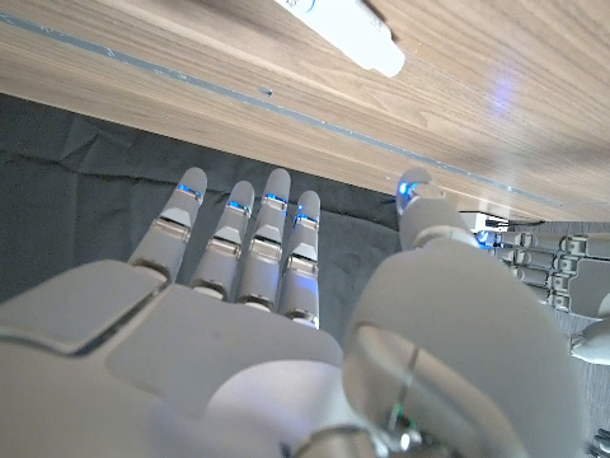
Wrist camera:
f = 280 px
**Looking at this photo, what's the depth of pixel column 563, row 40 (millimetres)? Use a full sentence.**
The depth of pixel column 563, row 40 is 170 millimetres.

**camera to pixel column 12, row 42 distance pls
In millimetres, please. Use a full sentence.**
The z-distance from the camera to pixel column 12, row 42 is 276 millimetres.

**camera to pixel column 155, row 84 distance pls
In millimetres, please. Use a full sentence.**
The camera sees pixel column 155, row 84 at a depth of 314 millimetres.

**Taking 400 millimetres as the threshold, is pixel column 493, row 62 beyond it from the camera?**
No.

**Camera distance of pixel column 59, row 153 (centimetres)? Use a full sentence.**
From the lens, pixel column 59, row 153 is about 53.1 centimetres away.

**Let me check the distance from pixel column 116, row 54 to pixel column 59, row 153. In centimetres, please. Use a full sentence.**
The distance separating pixel column 116, row 54 and pixel column 59, row 153 is roughly 38.7 centimetres.

